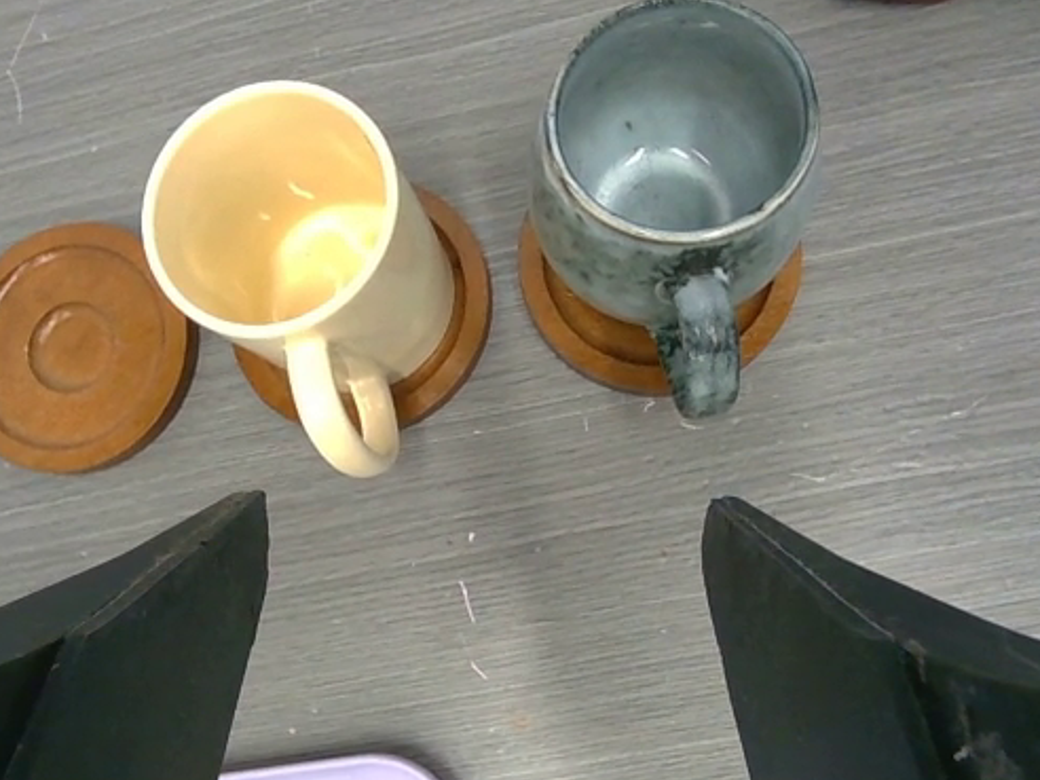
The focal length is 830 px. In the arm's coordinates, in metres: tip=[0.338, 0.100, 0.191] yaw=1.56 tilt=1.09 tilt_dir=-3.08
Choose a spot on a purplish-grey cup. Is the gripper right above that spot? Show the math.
Purplish-grey cup: pixel (677, 163)
Going straight down, the gripper lands at: (554, 558)
Offset right in the image ≈ 0.052 m
Offset up in the image ≈ 0.149 m
Image right, in the arm's axes = (cos(yaw), sin(yaw)) = (cos(1.56), sin(1.56)) = (0.011, 1.000)
Image up, in the arm's axes = (-sin(yaw), cos(yaw)) = (-1.000, 0.011)
Move = offset right × image right + offset up × image up = 0.052 × (0.011, 1.000) + 0.149 × (-1.000, 0.011) = (-0.148, 0.054) m
Target = tip + move = (0.338, 0.100) + (-0.148, 0.054) = (0.190, 0.154) m
Distance to move = √((-0.148)² + 0.054²) = 0.158 m
Lined up (within 0.02 m)? 0.158 ≥ 0.02, so no
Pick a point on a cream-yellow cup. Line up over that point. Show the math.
Cream-yellow cup: pixel (290, 237)
Going straight down, the gripper lands at: (554, 558)
Offset right in the image ≈ -0.101 m
Offset up in the image ≈ 0.127 m
Image right, in the arm's axes = (cos(yaw), sin(yaw)) = (cos(1.56), sin(1.56)) = (0.011, 1.000)
Image up, in the arm's axes = (-sin(yaw), cos(yaw)) = (-1.000, 0.011)
Move = offset right × image right + offset up × image up = -0.101 × (0.011, 1.000) + 0.127 × (-1.000, 0.011) = (-0.128, -0.100) m
Target = tip + move = (0.338, 0.100) + (-0.128, -0.100) = (0.210, 0.000) m
Distance to move = √((-0.128)² + (-0.100)²) = 0.162 m
Lined up before the move (within 0.02 m)? 0.162 ≥ 0.02, so no
